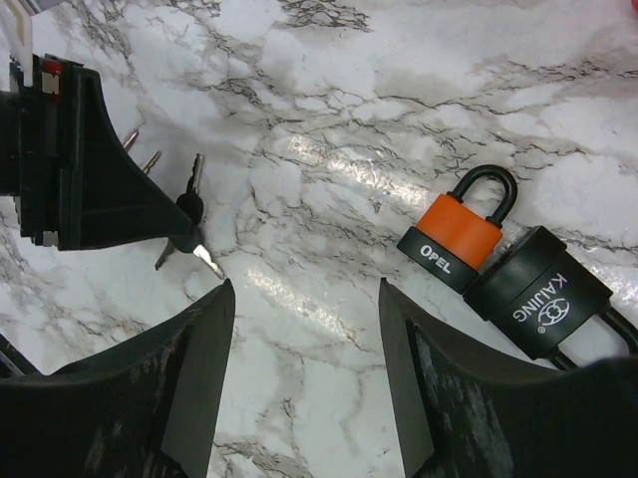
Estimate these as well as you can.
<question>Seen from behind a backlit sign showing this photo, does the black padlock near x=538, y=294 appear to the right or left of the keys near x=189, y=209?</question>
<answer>left</answer>
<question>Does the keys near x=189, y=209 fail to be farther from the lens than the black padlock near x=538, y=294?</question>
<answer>no</answer>
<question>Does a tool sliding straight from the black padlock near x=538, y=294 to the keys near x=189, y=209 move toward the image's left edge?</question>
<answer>yes</answer>
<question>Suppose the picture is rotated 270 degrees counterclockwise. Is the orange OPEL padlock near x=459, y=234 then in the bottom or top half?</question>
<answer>bottom</answer>
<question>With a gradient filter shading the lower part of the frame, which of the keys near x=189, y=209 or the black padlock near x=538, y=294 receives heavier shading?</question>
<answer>the black padlock</answer>
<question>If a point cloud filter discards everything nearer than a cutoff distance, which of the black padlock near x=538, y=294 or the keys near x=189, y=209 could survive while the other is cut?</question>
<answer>the keys</answer>
